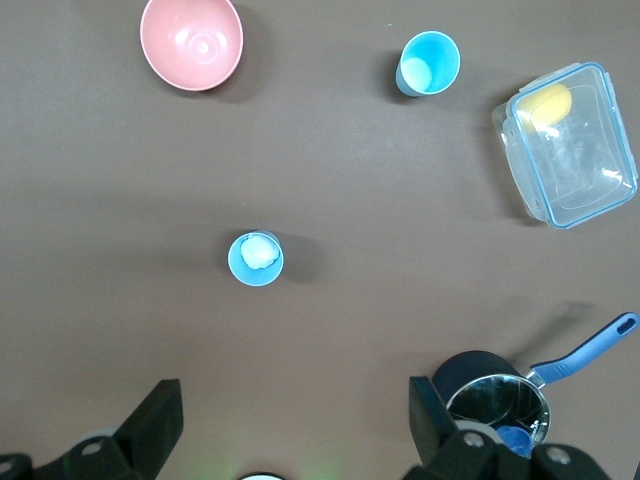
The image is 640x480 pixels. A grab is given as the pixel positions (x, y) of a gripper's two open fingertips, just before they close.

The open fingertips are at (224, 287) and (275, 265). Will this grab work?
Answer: No

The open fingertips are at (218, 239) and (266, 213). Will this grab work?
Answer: No

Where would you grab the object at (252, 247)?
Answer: [[223, 263], [281, 278]]

